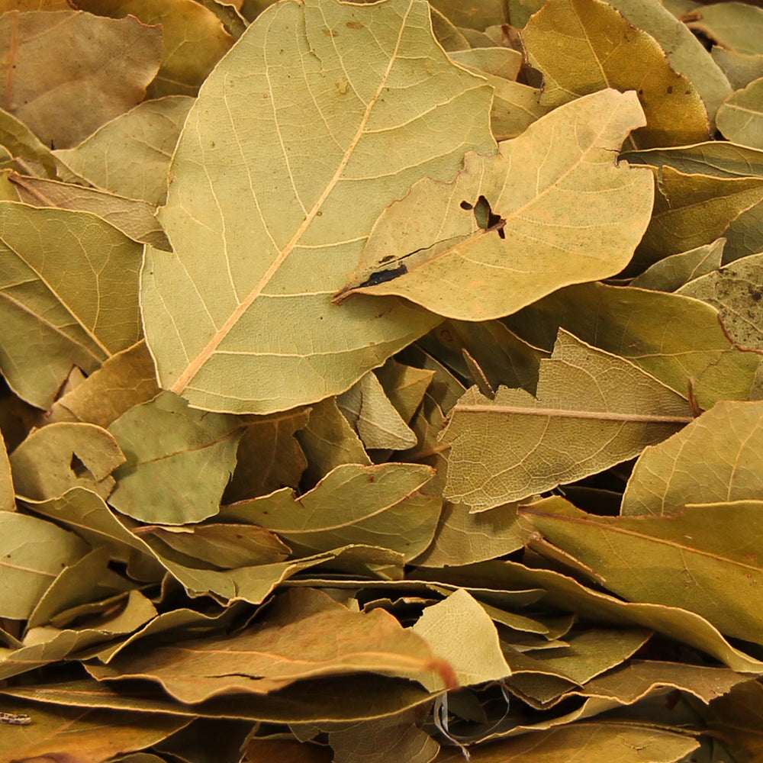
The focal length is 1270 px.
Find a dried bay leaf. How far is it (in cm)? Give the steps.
Position in the image: (284, 652)
Opposite edges: (88, 671), (421, 640)
Span in pixels = sqrt((421 - 88)^2 + (671 - 640)^2) = 334 px
Actual span: about 4.6 cm
Depth = focal length * actual span / span in pixels = 1270 * 4.6 / 334 = 17.5 cm
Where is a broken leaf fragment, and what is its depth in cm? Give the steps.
Position in the image: (515, 218)
Opposite edges: (343, 305), (643, 122)
Span in pixels = sqrt((643 - 343)^2 + (305 - 122)^2) = 351 px
Actual span: about 5.2 cm
Depth = focal length * actual span / span in pixels = 1270 * 5.2 / 351 = 18.8 cm
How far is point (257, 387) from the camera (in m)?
0.19
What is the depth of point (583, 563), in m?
0.19
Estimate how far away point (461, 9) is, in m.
0.22
